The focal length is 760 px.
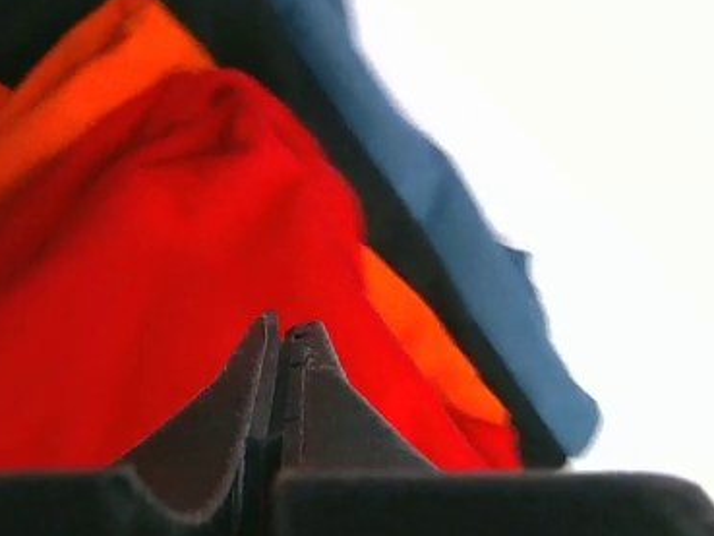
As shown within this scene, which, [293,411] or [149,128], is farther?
[149,128]

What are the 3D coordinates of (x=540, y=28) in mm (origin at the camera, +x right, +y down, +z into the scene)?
(80, -104, 328)

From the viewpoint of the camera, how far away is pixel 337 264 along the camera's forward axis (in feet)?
0.69

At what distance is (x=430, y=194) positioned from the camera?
292 mm

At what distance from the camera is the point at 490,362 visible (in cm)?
31.3

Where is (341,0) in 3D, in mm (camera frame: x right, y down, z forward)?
(-5, -93, 261)

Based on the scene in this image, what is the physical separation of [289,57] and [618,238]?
219 millimetres

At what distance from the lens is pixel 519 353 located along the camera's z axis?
12.66 inches

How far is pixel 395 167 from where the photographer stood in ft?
0.90

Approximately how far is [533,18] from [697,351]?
0.22 m

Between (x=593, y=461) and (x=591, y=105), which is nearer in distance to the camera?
(x=591, y=105)

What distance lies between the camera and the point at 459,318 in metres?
0.30

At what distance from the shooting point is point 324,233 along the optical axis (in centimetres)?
20.5

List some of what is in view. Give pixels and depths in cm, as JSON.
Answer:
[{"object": "red t-shirt", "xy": [91, 329], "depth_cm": 17.1}]

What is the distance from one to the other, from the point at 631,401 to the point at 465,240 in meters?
0.18

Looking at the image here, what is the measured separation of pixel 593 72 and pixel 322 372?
28.3 centimetres

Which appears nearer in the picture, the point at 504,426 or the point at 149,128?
the point at 149,128

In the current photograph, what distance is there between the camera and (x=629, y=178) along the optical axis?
1.231ft
